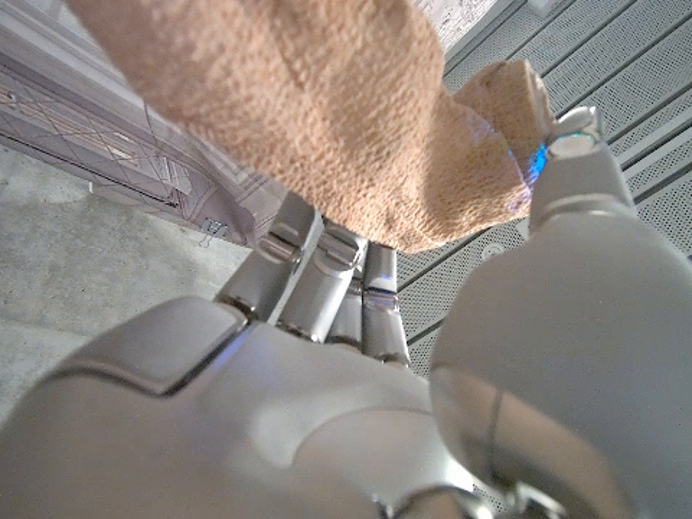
[request] Measure the straight-line distance from the surface at column 620, row 90 to the surface at column 208, row 258. No need to be exact.
[reply] 1.37 m.
[request] Measure the straight-line distance from the surface at column 136, row 281 to the surface at column 671, row 156. No need to be exact.
[reply] 1.41 m.
[request] Measure the straight-line distance from the surface at column 645, row 136 to the surface at column 678, row 224. No need to be exact.
[reply] 0.28 m.
